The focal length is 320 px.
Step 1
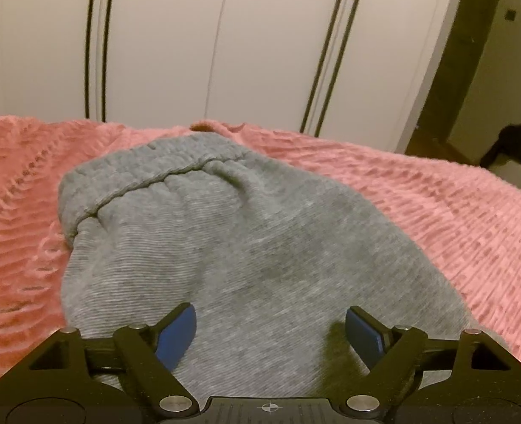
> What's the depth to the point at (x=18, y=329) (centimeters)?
The depth is 12.3 centimetres.
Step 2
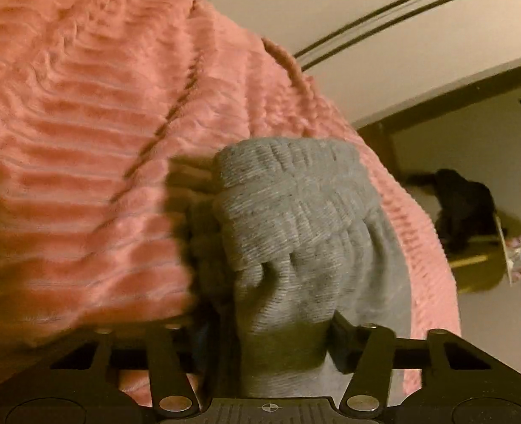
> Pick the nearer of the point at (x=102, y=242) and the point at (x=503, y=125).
The point at (x=102, y=242) is closer to the camera.
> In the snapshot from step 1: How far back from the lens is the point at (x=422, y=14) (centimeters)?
The point at (x=422, y=14) sits about 101.3 centimetres away.
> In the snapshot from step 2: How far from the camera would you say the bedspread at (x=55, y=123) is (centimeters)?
Close to 11.0 centimetres.
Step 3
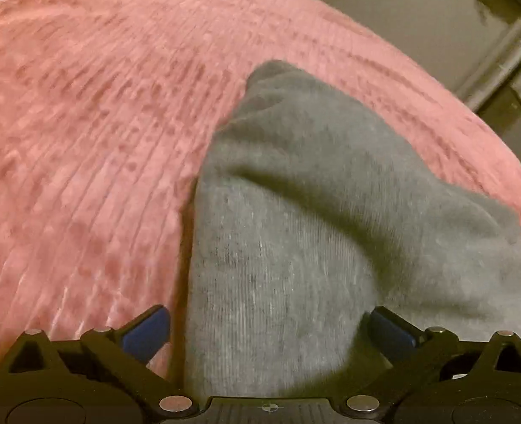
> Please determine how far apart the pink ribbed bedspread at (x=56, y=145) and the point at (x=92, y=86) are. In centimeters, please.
It comes to 6.2 centimetres.
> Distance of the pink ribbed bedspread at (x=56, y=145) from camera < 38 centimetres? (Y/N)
Y.
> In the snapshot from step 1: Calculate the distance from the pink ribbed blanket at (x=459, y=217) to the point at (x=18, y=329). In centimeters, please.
Roughly 42.8 centimetres in a straight line.
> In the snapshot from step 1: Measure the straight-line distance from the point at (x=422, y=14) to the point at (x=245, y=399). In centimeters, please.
My estimate is 146.2 centimetres.
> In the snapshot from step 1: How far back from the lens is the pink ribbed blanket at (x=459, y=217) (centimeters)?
Its depth is about 33.1 centimetres.
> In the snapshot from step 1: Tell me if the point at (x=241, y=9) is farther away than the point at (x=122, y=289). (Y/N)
Y.
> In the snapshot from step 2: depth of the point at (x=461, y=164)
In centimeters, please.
It's about 216.8 centimetres away.
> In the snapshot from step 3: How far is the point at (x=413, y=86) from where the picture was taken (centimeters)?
Close to 40.9 centimetres.
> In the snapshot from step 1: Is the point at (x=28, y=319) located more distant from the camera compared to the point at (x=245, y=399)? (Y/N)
Y.
